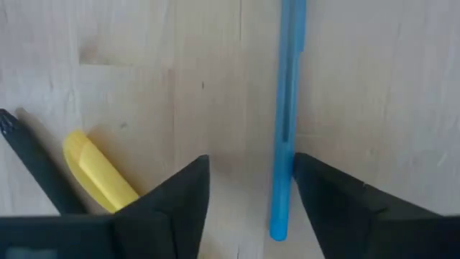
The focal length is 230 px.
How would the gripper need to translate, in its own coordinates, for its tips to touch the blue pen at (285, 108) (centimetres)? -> 1.1 to the right; 3.1 up; 0.8 back
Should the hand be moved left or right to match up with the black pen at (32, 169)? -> left
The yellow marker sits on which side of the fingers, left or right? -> left
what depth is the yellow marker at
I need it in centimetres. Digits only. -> 9.9
